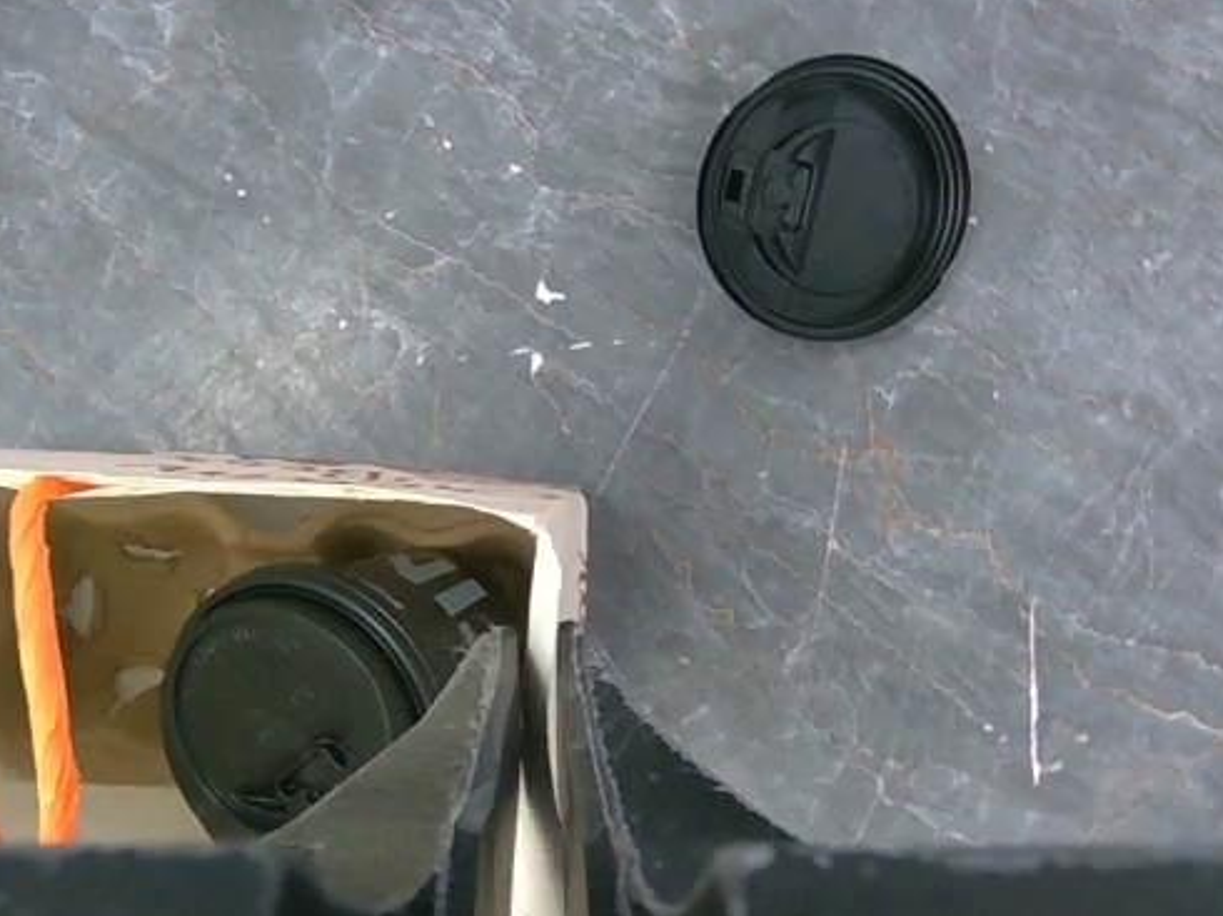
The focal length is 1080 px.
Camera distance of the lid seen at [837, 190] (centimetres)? 37
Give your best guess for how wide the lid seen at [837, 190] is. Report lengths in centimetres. 9
